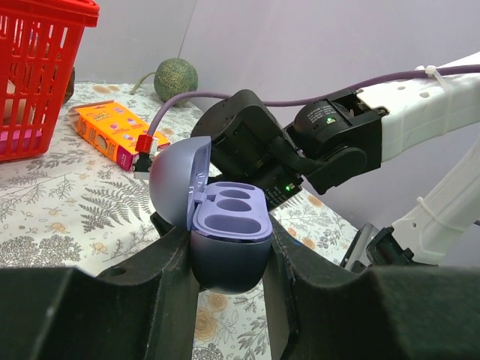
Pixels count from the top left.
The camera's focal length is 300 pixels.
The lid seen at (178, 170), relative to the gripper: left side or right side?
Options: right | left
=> left
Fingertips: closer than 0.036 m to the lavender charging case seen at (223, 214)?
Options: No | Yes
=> No
